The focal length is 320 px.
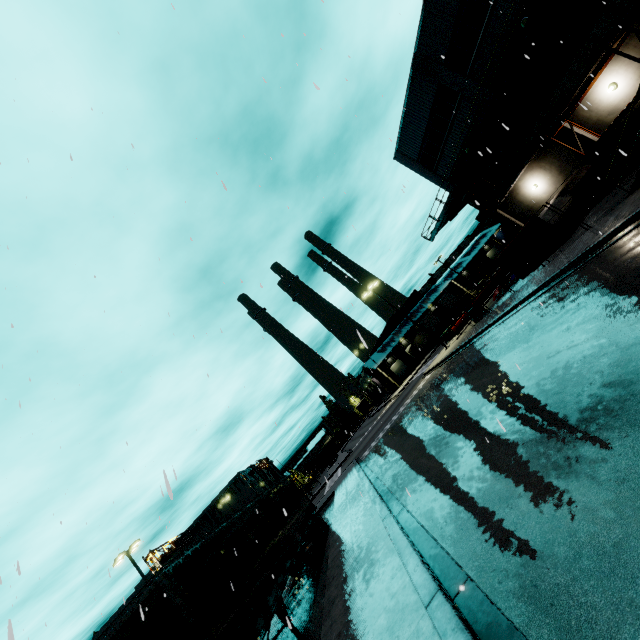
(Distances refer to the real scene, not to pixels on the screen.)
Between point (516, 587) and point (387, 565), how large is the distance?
3640mm

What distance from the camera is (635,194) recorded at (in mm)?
11352

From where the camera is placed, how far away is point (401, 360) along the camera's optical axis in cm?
6544

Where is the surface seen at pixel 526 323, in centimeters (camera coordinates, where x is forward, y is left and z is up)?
(1275, -823, -14)

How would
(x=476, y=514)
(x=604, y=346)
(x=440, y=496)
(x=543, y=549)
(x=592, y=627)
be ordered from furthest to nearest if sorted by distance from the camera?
(x=440, y=496) → (x=604, y=346) → (x=476, y=514) → (x=543, y=549) → (x=592, y=627)

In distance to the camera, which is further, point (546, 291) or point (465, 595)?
point (546, 291)

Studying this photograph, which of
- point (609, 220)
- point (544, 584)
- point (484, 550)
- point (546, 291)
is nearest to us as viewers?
point (544, 584)

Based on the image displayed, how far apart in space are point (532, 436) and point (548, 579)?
2.99m

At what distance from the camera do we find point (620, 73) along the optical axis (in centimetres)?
1594

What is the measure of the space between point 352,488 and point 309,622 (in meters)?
9.22

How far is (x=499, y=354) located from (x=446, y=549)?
9087 mm

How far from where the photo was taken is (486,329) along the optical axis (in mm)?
19750

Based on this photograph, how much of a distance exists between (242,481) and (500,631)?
85462mm

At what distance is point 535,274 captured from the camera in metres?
18.8

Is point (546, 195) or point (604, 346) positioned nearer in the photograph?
point (604, 346)

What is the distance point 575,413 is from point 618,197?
14519mm

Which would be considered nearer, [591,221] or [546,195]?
[591,221]

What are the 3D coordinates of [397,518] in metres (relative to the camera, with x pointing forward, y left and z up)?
(9.02, -2.18, -5.59)

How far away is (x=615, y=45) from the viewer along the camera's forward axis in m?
14.9

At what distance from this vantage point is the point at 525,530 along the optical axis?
4402 millimetres

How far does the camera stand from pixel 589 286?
9430 mm

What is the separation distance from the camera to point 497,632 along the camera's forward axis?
352cm

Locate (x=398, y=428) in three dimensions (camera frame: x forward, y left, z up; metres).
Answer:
(22.81, -5.60, -7.73)
